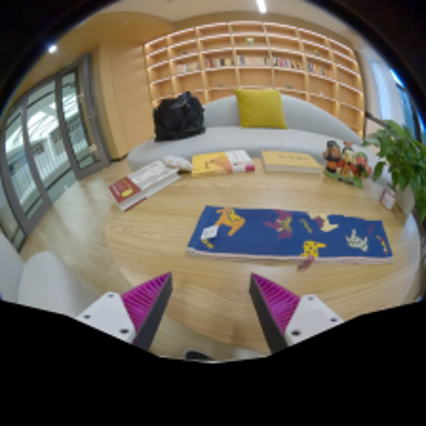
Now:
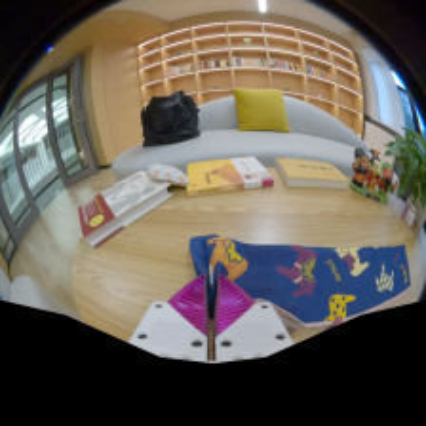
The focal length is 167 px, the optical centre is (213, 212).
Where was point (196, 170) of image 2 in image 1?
[199, 159]
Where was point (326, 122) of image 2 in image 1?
[322, 119]
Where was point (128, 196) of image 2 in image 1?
[150, 177]
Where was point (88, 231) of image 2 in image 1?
[120, 199]
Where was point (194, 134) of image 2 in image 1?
[200, 130]
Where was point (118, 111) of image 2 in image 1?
[129, 107]
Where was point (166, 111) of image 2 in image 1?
[175, 111]
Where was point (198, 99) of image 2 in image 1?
[205, 97]
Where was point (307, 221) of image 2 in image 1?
[274, 193]
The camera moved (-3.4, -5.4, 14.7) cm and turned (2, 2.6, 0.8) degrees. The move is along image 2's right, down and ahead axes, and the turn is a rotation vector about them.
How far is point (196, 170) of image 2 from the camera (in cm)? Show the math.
Match in image 1: (199, 159)
Lens distortion: small
With the camera's turn undone = (199, 159) rotated by (-2, -2.6, -0.8) degrees = (191, 165)
Parallax in x = 191 − 196 = -5 px, too small to triangulate
Depth by eye ≈ 43.3 cm
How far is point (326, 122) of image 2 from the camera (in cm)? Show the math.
Match in image 1: (322, 119)
Lens distortion: too large to triangulate
Depth by eye ≈ 101.0 cm
